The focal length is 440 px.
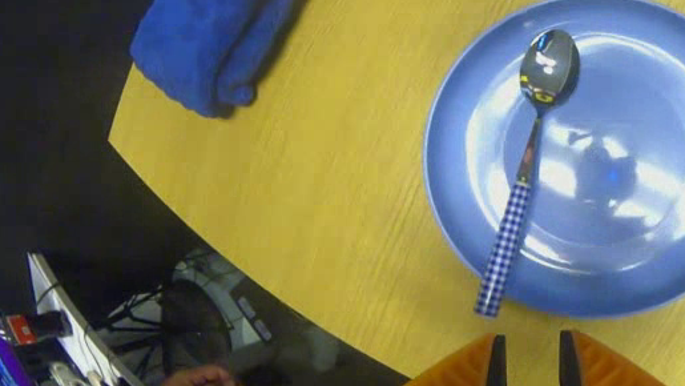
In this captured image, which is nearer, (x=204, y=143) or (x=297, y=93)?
(x=297, y=93)

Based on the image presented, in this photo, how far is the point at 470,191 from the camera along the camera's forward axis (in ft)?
0.863

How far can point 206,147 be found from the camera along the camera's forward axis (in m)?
0.431

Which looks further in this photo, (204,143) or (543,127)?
(204,143)

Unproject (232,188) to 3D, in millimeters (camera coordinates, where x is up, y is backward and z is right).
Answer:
(4, -408, -107)

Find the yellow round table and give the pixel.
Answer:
(366, 165)

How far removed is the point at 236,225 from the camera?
407 millimetres

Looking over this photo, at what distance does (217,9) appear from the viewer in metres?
0.312

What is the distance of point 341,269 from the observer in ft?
1.115

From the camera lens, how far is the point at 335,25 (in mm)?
339

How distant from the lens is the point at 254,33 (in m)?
0.327

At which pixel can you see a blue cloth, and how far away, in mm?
[226,5], 307 mm

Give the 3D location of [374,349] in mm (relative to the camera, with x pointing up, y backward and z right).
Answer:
(-141, -332, 16)

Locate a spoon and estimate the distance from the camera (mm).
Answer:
(527,165), 241 mm

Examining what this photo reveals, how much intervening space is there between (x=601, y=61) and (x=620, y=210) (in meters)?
0.109

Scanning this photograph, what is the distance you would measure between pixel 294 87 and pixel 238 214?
0.140 metres

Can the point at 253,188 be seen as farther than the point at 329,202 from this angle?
Yes

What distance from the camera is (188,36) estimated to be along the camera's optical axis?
0.335 m

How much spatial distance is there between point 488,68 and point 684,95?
0.125 m

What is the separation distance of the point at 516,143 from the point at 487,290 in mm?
105
